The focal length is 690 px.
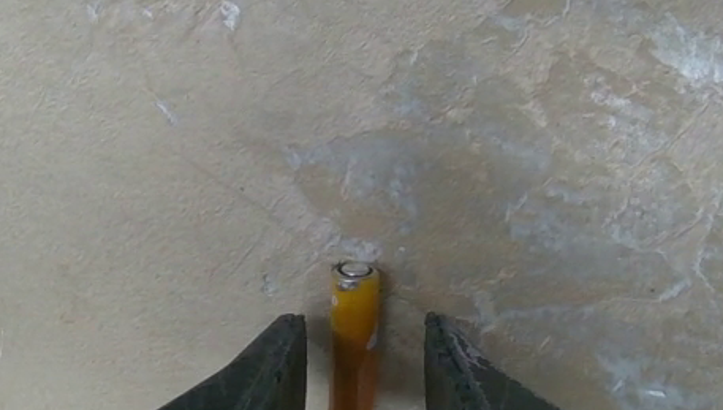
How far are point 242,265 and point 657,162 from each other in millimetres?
90

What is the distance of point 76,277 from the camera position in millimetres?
163

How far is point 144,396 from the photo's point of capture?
0.556 feet

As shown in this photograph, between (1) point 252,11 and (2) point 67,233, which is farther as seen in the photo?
(2) point 67,233

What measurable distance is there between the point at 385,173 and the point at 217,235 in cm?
4.1

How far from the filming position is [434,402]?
11.5 cm

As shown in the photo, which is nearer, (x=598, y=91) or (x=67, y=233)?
(x=598, y=91)

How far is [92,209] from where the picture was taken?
15.8 cm

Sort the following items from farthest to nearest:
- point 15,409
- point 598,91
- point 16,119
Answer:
point 15,409
point 16,119
point 598,91

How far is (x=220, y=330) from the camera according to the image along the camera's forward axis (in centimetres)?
16.1

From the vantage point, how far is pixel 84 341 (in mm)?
168

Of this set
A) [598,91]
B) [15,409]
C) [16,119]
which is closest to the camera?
[598,91]

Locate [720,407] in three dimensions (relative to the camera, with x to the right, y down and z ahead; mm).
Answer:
(78, 44, 146)

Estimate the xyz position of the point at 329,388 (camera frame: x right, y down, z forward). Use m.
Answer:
(-0.007, 0.042, 0.158)

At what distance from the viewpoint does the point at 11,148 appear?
157mm

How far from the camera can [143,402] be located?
0.170 m

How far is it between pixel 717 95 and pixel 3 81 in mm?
149

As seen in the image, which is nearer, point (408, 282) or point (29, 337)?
point (408, 282)

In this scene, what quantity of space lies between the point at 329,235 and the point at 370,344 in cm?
2.6

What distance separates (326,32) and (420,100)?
23 millimetres

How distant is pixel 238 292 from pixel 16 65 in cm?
7.0

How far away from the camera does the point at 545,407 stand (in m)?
0.091

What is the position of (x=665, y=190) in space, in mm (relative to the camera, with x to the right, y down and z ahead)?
(61, -3, 136)
